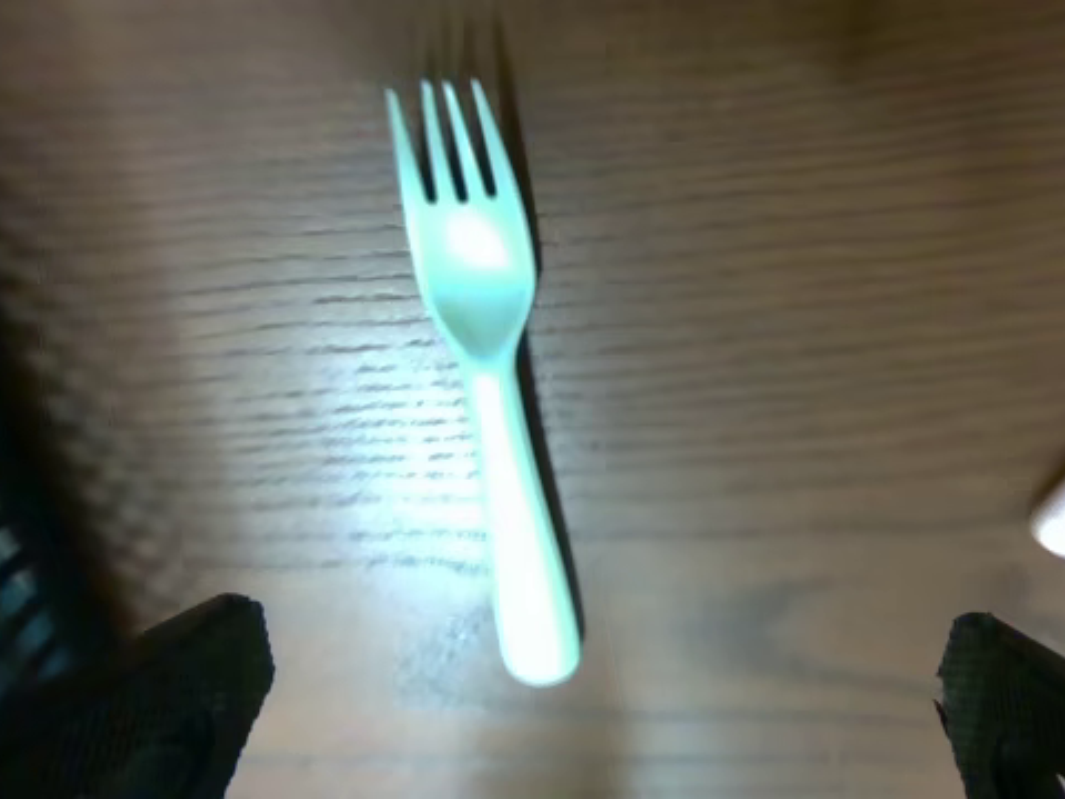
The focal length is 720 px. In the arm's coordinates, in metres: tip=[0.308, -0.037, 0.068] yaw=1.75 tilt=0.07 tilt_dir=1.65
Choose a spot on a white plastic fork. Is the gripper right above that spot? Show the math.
White plastic fork: pixel (469, 236)
Spot straight below the gripper: (577, 394)
Error right in the image ~ -0.021 m
Error up in the image ~ 0.038 m
Image right, in the arm's axes = (cos(yaw), sin(yaw)) = (cos(1.75), sin(1.75)) = (-0.178, 0.984)
Image up, in the arm's axes = (-sin(yaw), cos(yaw)) = (-0.984, -0.178)
Move = error right * image right + error up * image up = -0.021 * (-0.178, 0.984) + 0.038 * (-0.984, -0.178) = (-0.034, -0.027) m
Goal = tip + move = (0.308, -0.037) + (-0.034, -0.027) = (0.274, -0.064) m
Length of the move = sqrt((-0.034)**2 + (-0.027)**2) = 0.043 m
Lined up (within 0.02 m)? 0.043 >= 0.02, so no
